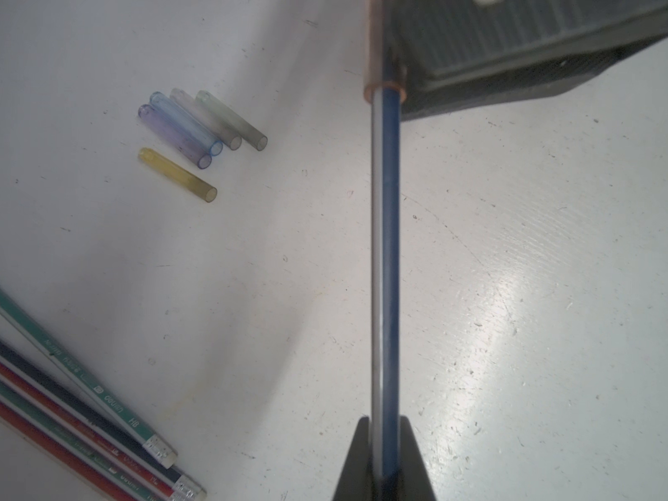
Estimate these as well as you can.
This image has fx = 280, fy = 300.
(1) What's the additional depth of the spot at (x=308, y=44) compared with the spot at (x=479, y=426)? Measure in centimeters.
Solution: With the spot at (x=479, y=426) set to zero depth, the spot at (x=308, y=44) sits at 3 centimeters.
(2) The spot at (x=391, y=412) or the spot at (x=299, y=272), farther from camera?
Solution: Out of the spot at (x=391, y=412) and the spot at (x=299, y=272), the one further from the camera is the spot at (x=299, y=272).
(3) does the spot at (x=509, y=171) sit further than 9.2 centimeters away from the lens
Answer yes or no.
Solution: Yes
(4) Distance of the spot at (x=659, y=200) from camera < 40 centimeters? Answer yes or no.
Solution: Yes
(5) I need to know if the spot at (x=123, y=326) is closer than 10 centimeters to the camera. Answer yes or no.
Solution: No
